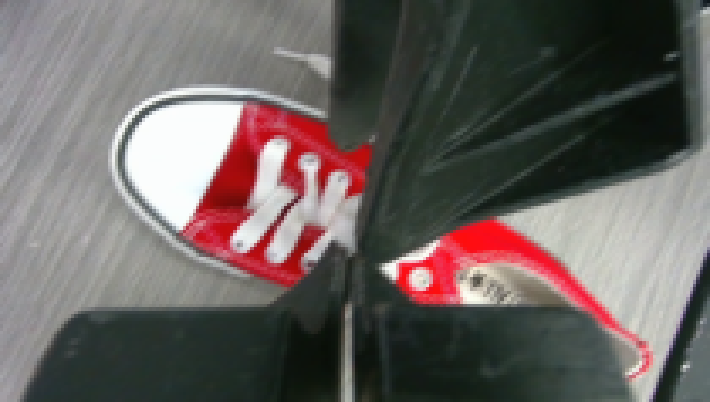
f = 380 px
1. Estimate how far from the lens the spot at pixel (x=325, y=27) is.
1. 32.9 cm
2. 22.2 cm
2.
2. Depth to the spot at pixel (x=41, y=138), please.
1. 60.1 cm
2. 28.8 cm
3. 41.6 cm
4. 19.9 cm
4.
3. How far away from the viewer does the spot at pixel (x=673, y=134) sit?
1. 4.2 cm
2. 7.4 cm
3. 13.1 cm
2.
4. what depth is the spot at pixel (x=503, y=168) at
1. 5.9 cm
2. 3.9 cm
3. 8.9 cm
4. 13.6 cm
3.
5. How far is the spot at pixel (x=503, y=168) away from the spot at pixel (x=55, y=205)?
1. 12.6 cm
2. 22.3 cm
2.
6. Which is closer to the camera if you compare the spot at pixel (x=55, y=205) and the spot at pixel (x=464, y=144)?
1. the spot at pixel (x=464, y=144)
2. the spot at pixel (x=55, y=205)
1.
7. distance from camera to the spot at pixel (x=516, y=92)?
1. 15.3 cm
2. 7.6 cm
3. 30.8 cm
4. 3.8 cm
2.
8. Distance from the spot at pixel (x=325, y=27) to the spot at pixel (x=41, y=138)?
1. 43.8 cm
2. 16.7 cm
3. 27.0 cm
2.
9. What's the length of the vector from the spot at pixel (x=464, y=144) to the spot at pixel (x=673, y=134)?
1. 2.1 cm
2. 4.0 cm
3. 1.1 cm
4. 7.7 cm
2.
